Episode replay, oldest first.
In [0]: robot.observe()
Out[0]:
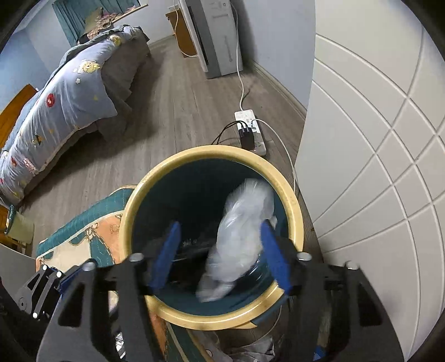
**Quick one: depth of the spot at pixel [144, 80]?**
It's about 1160 millimetres away.

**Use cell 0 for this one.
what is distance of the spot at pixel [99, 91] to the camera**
524 millimetres from the camera.

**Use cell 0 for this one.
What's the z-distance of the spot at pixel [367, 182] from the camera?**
168 millimetres from the camera.

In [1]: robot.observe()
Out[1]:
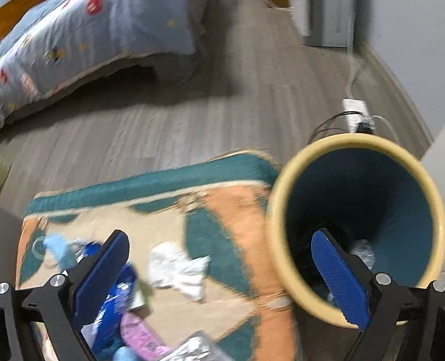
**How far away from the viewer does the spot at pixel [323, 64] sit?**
I'd say 787 millimetres.

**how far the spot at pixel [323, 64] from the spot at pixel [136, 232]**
Best guess: 912 millimetres.

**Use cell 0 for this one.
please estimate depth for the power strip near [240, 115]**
Estimated at 625 millimetres.

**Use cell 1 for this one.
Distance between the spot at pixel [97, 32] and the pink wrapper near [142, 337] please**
About 918 millimetres, straight-line.

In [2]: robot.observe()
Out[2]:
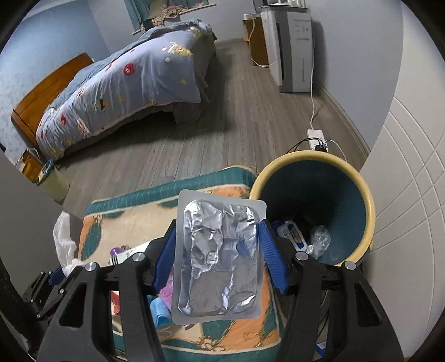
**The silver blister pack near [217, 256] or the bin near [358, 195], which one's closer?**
The silver blister pack sits closer.

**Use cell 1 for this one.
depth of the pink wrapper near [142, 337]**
Around 213 millimetres.

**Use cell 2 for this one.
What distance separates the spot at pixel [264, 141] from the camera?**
The spot at pixel [264, 141] sits about 748 millimetres away.

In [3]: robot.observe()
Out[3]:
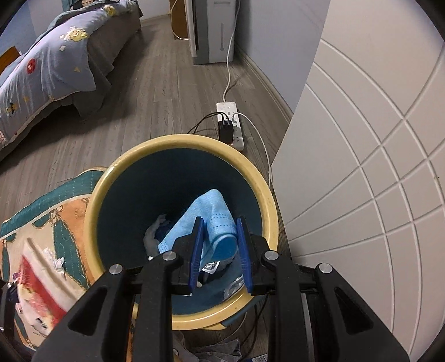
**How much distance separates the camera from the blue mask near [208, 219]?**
Approximately 117 millimetres.

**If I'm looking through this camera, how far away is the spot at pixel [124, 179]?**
Around 242 millimetres.

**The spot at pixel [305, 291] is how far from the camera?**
About 63 millimetres.

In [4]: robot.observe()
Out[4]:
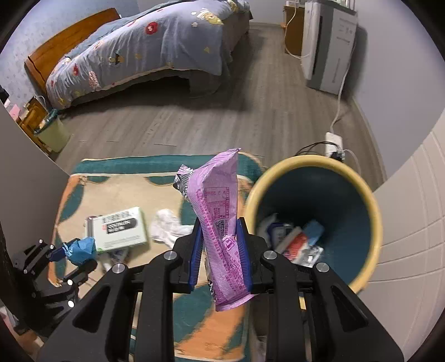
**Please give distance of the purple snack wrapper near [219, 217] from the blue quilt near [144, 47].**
Estimated: 936 millimetres.

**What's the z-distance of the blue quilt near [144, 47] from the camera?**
The blue quilt near [144, 47] sits about 601 millimetres away.

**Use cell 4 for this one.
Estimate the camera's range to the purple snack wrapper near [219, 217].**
Maybe 112 millimetres.

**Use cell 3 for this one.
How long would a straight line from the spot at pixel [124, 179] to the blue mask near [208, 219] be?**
Just about 190 millimetres.

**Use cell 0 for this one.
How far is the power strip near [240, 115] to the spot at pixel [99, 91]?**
Best guess: 622 millimetres.

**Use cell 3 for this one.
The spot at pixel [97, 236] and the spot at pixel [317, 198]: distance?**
Estimated: 353 millimetres.

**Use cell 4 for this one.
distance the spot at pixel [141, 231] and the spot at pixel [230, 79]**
Around 981 millimetres, point to point.

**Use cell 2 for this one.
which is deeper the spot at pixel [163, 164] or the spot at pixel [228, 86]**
The more distant is the spot at pixel [228, 86].

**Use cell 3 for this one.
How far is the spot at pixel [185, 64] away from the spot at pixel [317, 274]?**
About 1102 millimetres, straight-line.

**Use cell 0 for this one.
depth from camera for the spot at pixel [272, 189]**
Estimated at 230 millimetres.

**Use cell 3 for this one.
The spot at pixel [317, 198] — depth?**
The spot at pixel [317, 198] sits about 277 millimetres away.

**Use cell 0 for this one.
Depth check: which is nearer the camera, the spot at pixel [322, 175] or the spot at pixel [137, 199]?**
The spot at pixel [137, 199] is closer to the camera.

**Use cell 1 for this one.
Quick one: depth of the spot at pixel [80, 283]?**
Around 62 millimetres.

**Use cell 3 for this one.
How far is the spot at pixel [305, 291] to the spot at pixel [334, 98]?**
Close to 235 millimetres.

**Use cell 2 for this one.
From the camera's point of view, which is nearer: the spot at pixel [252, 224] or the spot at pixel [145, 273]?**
The spot at pixel [145, 273], by the look of it.

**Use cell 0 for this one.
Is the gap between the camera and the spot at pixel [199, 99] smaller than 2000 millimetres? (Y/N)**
Y

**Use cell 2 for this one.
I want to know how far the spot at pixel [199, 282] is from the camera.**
Roughly 93 millimetres from the viewpoint.

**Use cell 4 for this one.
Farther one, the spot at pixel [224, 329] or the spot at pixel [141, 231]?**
The spot at pixel [141, 231].

